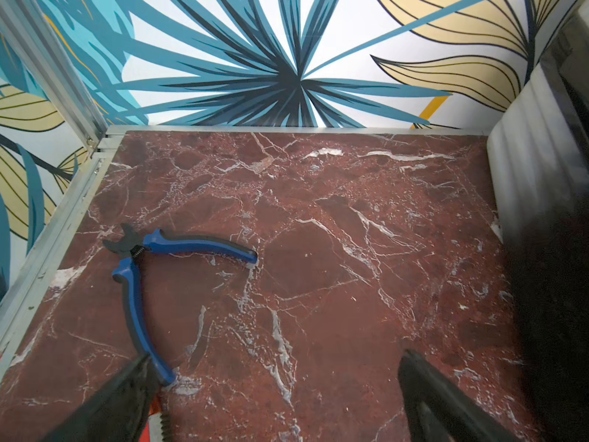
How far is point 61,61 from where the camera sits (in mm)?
290

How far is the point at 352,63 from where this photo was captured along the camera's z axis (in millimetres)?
333

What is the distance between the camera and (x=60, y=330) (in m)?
0.201

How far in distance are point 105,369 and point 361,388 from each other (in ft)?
0.678

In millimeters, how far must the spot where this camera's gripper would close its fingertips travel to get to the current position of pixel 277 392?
124

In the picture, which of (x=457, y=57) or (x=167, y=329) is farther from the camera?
(x=457, y=57)

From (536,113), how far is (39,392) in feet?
1.666

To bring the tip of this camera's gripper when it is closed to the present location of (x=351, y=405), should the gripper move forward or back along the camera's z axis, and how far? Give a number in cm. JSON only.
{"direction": "forward", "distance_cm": 9.9}

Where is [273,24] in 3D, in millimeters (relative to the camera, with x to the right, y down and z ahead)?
(-26, -220, 293)

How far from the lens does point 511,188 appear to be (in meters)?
0.288

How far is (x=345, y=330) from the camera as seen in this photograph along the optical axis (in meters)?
0.223

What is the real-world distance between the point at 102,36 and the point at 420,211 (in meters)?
0.432

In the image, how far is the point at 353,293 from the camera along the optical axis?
24.2 cm

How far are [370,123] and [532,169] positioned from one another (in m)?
0.205

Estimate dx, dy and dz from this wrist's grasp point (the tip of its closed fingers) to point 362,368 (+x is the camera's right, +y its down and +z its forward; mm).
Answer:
(62, 64, 113)

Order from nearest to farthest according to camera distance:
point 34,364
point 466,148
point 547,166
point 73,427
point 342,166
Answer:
point 73,427
point 34,364
point 547,166
point 342,166
point 466,148

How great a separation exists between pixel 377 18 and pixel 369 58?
0.040m

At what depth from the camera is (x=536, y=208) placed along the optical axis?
0.249 meters

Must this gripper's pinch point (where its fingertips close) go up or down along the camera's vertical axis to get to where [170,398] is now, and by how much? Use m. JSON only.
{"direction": "down", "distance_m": 0.078}

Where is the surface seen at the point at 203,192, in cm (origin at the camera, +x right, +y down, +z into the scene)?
(-11.1, -3.2, 29.1)

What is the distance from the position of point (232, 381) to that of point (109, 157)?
0.997 feet

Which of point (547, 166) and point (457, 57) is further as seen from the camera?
point (457, 57)

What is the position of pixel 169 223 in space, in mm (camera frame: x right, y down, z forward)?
(-141, 2, 266)

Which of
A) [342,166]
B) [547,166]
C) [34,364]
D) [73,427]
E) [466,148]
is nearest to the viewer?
[73,427]

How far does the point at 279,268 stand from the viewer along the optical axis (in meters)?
0.249

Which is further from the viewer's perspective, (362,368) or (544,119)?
(544,119)

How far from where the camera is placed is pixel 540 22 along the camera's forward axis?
0.319 metres
